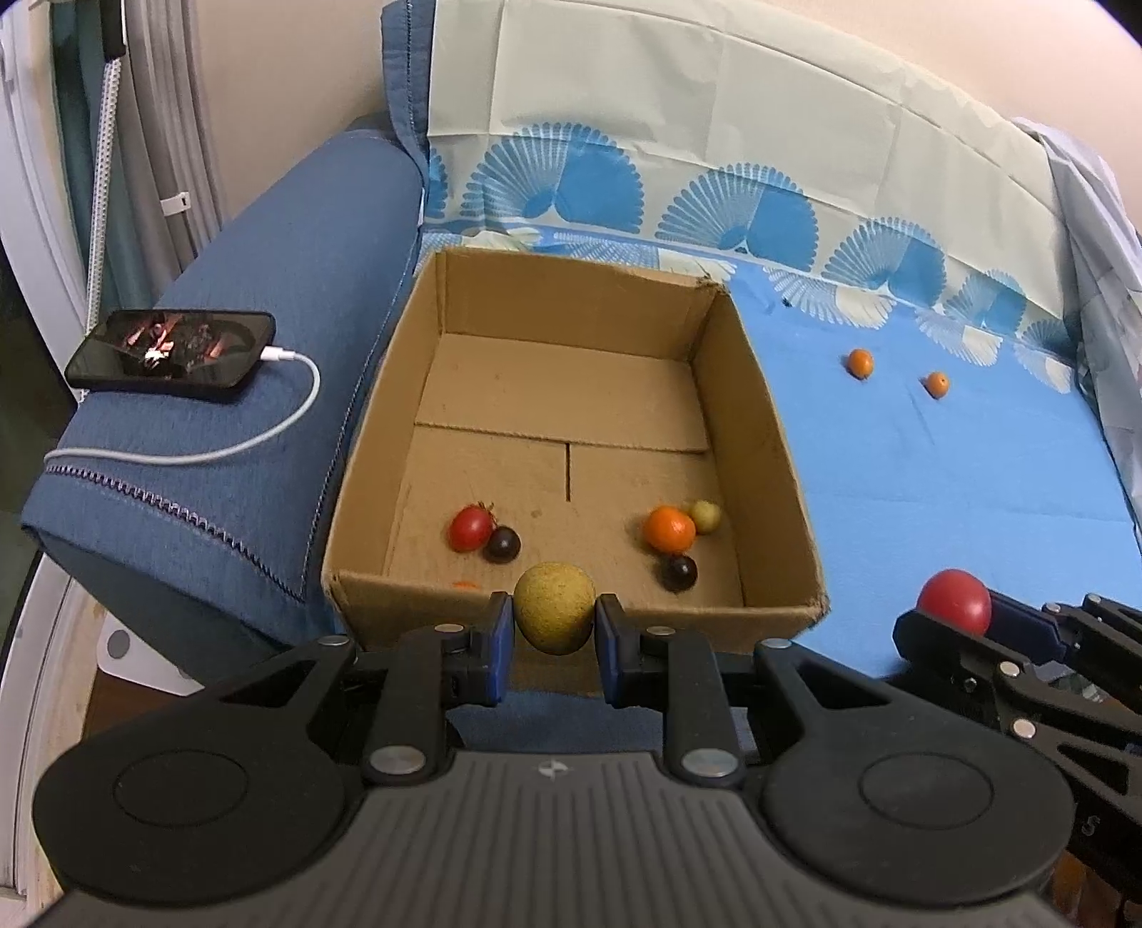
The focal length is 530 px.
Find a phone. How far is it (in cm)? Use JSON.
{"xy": [184, 352], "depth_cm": 27.5}
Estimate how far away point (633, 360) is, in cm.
53.6
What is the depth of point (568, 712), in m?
0.346
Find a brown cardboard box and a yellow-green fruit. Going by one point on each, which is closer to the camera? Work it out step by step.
Brown cardboard box: at (564, 394), depth: about 49.3 cm
Yellow-green fruit: at (553, 594), depth: about 13.6 cm
Depths: 13.6 < 49.3
Closer: yellow-green fruit
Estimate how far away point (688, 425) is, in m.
0.483
